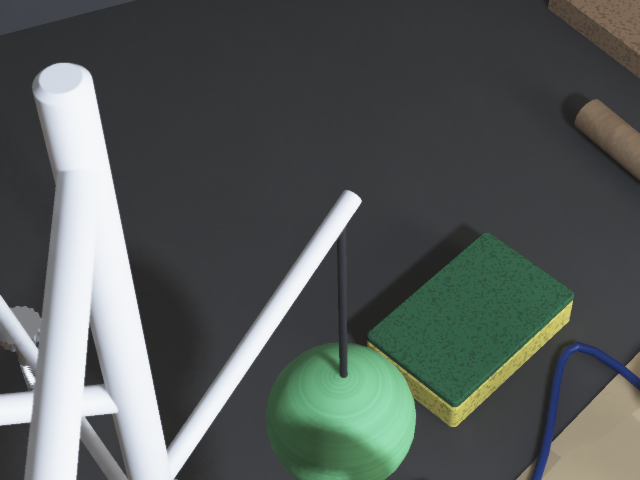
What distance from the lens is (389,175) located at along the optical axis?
3.356 feet

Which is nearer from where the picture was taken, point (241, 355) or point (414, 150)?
point (241, 355)

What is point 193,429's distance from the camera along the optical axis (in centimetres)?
51.8

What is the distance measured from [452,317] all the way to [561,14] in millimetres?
311

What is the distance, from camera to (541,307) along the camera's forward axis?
91.5cm

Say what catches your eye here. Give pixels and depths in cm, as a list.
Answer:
- ball (340, 415): 62.9 cm

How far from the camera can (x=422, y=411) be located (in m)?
0.904

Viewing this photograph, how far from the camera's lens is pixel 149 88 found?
1.080 m

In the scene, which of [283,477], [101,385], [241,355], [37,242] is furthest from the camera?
[37,242]

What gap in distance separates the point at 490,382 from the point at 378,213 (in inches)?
6.36

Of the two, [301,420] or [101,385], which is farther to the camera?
[301,420]

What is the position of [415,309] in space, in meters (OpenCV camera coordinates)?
(0.059, 0.043, 0.916)

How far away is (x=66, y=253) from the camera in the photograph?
1.162ft

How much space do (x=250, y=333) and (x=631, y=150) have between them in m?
0.531

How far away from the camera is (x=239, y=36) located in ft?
3.648

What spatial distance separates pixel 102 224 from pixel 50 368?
0.067 metres

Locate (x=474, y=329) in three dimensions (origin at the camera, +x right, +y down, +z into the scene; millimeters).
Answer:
(94, 54, 905)

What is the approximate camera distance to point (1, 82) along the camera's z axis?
42.81 inches
